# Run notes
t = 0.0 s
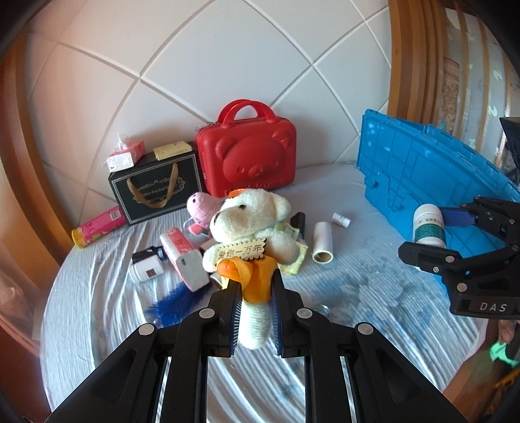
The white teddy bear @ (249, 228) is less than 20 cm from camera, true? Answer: yes
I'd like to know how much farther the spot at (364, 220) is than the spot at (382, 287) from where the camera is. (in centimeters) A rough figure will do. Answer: 17 cm
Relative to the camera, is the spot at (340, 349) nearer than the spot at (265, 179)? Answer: yes
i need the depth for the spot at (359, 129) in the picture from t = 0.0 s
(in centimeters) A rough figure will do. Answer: 81 cm
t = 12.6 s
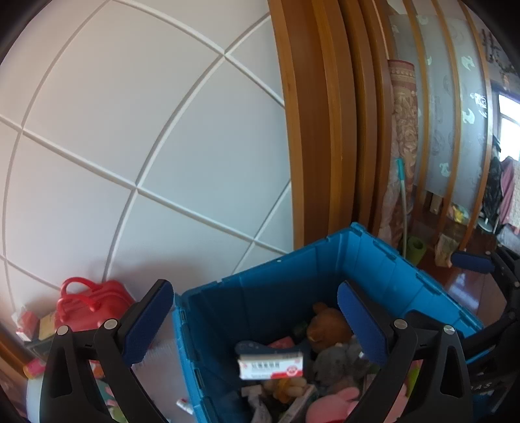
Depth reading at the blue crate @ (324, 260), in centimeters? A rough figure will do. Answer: 42 cm
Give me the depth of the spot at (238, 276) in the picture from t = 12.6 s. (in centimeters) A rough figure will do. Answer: 35 cm
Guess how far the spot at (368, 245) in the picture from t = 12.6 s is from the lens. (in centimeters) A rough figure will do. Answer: 38 cm
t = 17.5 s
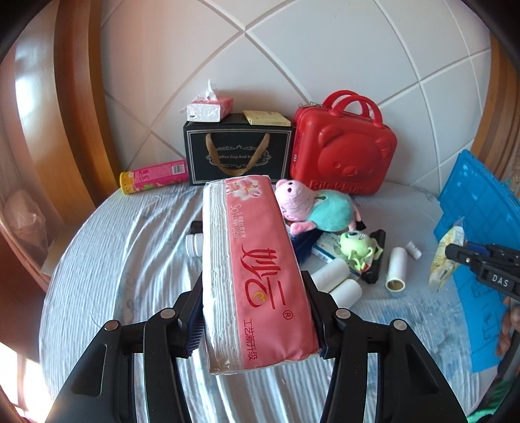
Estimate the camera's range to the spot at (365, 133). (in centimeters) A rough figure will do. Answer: 42 cm
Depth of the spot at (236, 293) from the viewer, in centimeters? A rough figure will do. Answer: 8 cm
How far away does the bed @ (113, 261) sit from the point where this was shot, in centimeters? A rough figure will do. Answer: 36 cm
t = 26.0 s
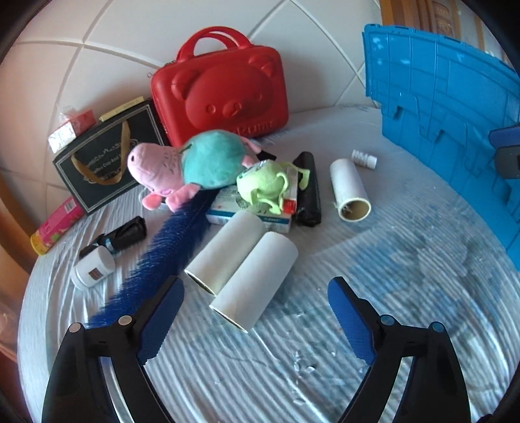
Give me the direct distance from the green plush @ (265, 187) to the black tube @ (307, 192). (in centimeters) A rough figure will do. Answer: 6 cm
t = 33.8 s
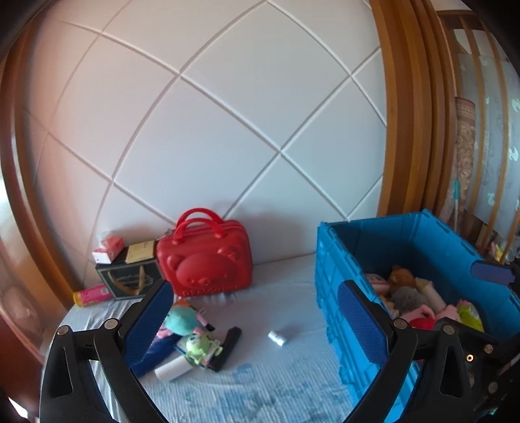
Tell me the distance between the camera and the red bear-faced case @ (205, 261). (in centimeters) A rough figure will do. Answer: 58 cm
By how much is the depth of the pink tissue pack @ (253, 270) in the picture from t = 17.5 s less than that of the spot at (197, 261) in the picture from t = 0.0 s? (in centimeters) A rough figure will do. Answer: 26 cm
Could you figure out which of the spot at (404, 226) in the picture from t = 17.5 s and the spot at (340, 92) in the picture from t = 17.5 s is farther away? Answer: the spot at (404, 226) in the picture from t = 17.5 s
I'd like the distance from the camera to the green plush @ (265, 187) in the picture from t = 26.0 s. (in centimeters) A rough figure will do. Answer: 24 cm
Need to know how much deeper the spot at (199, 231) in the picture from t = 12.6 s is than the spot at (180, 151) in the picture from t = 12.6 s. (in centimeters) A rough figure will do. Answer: 12 cm
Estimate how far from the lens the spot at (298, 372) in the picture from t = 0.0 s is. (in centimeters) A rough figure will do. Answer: 27 cm
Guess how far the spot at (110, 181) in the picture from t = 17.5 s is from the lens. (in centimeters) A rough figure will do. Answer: 55 cm
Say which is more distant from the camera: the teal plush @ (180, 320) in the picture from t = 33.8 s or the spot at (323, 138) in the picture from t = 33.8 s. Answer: the spot at (323, 138) in the picture from t = 33.8 s
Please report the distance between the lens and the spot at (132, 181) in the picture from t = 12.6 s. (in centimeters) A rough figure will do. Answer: 43 cm
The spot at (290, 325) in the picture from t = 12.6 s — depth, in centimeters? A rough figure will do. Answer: 47 cm
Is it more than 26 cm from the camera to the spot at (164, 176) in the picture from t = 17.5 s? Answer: yes
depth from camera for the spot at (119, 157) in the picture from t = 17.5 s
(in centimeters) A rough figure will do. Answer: 60 cm
